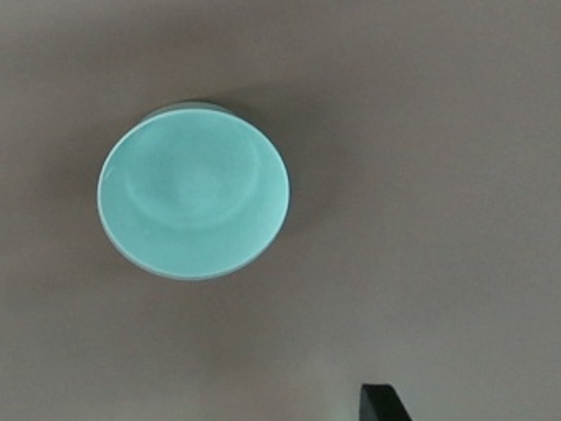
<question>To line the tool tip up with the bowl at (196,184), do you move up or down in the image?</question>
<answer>Up.</answer>
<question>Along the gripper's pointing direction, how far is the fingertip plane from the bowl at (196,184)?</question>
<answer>288 millimetres.</answer>
